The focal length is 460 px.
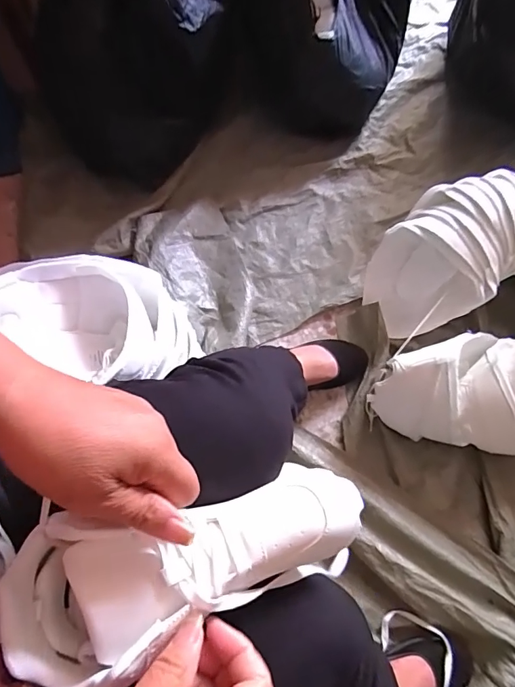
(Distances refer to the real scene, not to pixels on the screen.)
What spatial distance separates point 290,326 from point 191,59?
535 mm

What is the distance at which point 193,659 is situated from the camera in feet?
0.773

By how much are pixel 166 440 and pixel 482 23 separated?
1086 mm

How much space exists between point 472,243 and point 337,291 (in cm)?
23.9

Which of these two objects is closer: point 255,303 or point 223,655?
point 223,655

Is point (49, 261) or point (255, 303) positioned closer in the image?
point (49, 261)

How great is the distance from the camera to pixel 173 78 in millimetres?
917

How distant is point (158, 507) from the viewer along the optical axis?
25.0 centimetres

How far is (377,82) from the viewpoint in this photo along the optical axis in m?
1.010

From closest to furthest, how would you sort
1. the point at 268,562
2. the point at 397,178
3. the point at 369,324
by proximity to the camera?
the point at 268,562, the point at 369,324, the point at 397,178

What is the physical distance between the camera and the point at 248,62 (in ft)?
3.021

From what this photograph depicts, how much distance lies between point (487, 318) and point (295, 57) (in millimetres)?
613

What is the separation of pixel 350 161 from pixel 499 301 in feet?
1.411

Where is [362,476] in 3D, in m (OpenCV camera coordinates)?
(0.176, 0.231, 0.780)

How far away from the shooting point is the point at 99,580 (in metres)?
0.258

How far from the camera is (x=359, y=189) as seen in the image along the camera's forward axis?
1.032 metres

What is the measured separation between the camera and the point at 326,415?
829mm

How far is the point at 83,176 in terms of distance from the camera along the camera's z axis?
3.164ft

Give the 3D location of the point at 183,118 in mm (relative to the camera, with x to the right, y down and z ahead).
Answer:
(-159, -464, 979)

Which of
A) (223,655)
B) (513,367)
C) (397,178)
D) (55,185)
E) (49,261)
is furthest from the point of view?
(397,178)

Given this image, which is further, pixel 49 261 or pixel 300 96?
pixel 300 96

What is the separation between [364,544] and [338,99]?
857 millimetres

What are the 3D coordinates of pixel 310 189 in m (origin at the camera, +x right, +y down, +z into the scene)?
(0.106, -0.323, 1.013)
